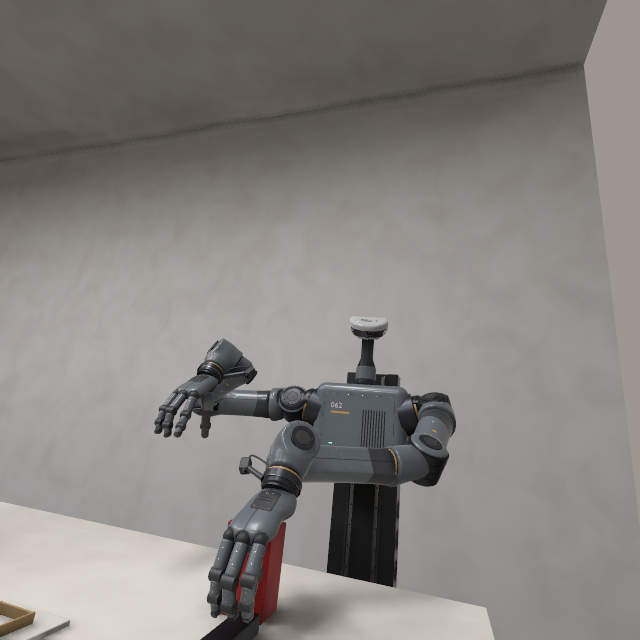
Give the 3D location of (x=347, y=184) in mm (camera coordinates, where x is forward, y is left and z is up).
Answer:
(3460, -246, 1211)

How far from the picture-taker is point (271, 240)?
11.535 feet

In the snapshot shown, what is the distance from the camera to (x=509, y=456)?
2.463 m

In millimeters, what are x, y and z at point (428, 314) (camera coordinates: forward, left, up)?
(2891, -810, 41)

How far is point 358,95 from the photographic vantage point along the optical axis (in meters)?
3.637

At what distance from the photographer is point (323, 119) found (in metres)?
3.774

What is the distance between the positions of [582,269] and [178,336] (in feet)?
10.614

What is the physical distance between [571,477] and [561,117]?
8.791 feet

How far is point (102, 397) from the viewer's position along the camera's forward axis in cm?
353.4

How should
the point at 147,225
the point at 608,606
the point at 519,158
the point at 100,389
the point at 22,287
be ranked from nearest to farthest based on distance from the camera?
the point at 608,606, the point at 519,158, the point at 100,389, the point at 147,225, the point at 22,287

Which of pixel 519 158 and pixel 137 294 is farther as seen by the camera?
pixel 137 294

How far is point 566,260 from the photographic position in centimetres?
272.2

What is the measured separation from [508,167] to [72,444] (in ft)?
14.426

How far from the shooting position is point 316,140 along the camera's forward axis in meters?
3.719

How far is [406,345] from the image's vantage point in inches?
112.93

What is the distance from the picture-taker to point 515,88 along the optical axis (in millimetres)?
3258

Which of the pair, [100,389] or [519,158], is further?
[100,389]

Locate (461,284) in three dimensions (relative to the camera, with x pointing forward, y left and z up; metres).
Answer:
(2.887, -1.055, 0.265)

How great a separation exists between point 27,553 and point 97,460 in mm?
3016

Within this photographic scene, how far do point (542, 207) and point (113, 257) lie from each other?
3988mm

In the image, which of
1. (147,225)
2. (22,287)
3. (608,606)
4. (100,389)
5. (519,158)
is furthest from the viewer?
(22,287)

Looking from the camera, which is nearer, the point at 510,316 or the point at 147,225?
the point at 510,316

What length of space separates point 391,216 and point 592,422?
2032mm
